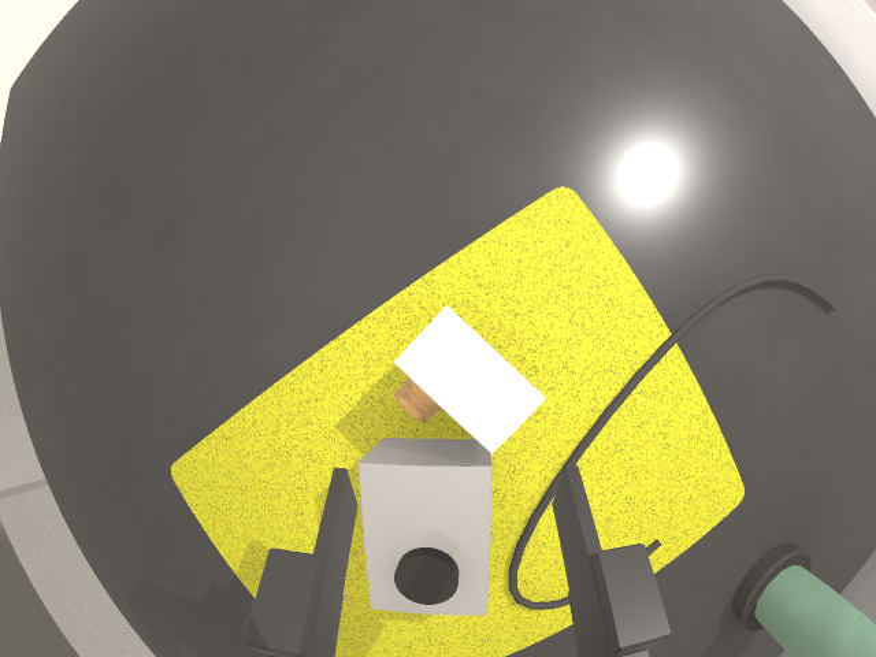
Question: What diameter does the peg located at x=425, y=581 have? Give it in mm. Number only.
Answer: 34

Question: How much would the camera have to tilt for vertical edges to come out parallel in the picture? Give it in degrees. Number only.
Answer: 84

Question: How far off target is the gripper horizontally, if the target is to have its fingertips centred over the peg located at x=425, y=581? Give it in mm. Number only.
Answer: 77

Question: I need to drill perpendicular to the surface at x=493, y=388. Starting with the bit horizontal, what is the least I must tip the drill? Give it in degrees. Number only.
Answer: 90

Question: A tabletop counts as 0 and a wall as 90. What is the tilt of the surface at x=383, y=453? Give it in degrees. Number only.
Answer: 90

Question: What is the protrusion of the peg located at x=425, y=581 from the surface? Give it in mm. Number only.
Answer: 9

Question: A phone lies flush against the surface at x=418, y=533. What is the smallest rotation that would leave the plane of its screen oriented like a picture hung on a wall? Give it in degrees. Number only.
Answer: 90

